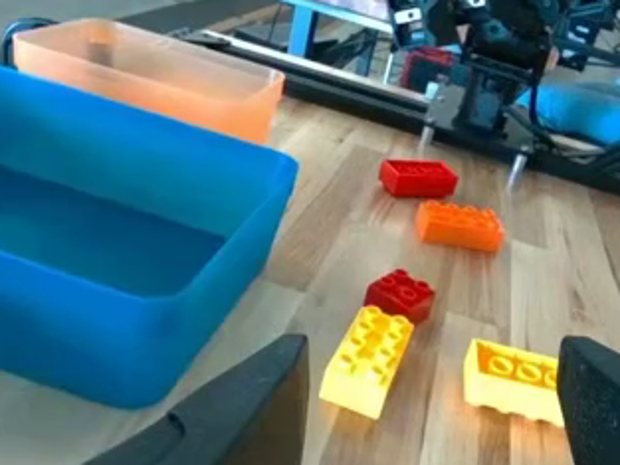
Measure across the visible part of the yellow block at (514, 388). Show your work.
Physical span: about 3.6 cm
Endpoints: (508, 415), (524, 351)
Span in pixels = sqrt((524 - 508)^2 + (415 - 351)^2) = 66 px
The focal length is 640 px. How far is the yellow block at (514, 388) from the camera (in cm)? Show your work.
Depth = focal length * physical span / span in pixels = 640 * 3.6 / 66 = 34.9 cm
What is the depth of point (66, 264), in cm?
36.0
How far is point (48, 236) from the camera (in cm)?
37.9
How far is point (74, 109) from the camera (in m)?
0.421
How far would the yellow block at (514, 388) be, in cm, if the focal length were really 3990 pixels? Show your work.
Depth = focal length * physical span / span in pixels = 3990 * 3.6 / 66 = 217.6 cm
